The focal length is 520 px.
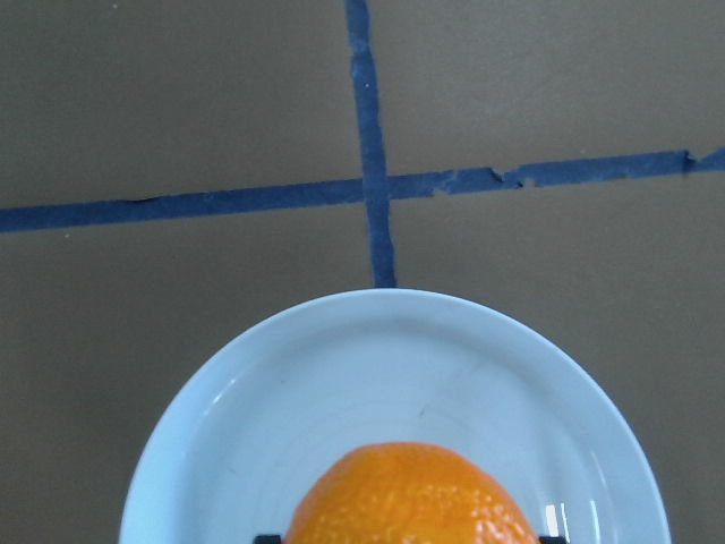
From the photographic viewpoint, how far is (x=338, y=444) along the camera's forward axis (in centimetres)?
19.6

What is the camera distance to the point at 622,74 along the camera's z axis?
0.701 feet

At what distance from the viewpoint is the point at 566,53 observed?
0.707 ft

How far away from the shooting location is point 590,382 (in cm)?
18.5

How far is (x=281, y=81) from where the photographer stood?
21.7 centimetres

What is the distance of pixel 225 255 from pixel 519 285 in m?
0.117

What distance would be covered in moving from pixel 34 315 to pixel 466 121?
0.190 meters

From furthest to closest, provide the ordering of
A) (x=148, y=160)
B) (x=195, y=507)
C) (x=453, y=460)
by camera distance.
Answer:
(x=148, y=160) → (x=195, y=507) → (x=453, y=460)

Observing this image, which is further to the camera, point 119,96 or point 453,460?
point 119,96

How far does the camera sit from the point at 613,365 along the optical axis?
7.96 inches

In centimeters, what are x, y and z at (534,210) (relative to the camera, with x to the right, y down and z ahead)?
(6.8, -2.4, 20.9)

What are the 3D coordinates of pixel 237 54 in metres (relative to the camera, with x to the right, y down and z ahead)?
(-0.053, -0.090, 0.218)

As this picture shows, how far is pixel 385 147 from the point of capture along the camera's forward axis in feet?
0.699

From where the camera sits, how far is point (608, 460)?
18.9cm

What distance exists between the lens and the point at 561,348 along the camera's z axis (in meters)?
0.203

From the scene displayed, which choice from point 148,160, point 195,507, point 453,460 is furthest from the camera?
point 148,160

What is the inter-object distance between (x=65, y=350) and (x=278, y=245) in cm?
9.4

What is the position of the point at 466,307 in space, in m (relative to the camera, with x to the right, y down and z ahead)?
(0.037, 0.013, 0.189)

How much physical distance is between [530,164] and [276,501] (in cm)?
16.3

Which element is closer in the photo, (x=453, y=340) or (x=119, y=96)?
(x=453, y=340)

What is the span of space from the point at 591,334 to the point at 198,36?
0.658ft

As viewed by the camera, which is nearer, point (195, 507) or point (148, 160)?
point (195, 507)

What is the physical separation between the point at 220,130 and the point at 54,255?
8.3 centimetres
